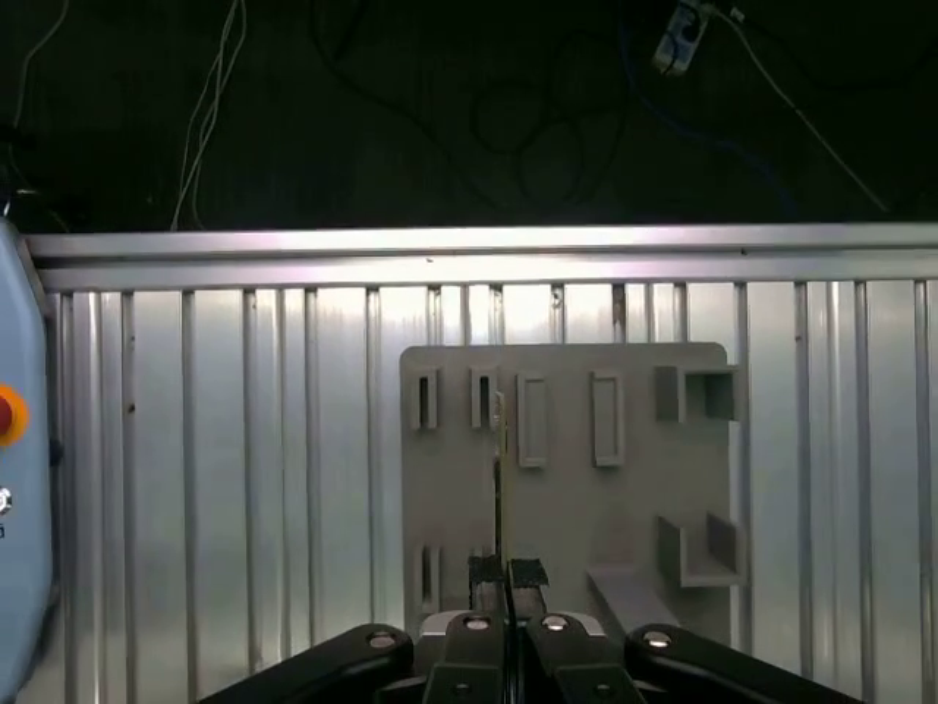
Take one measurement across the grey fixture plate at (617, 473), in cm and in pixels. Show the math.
Actual span ≈ 20.6 cm
Edge pixels: (404, 494), (729, 491)
Span in pixels = √((729 - 404)² + (494 - 491)²) = 325 px
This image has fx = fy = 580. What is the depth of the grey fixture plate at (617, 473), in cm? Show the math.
Depth = focal length × actual span / span in pixels = 580 × 20.6 / 325 = 36.8 cm
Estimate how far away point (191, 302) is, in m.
0.377
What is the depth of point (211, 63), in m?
1.200
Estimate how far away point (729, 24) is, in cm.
120.4
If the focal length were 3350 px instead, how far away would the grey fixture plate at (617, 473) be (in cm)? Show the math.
Depth = focal length × actual span / span in pixels = 3350 × 20.6 / 325 = 212.3 cm
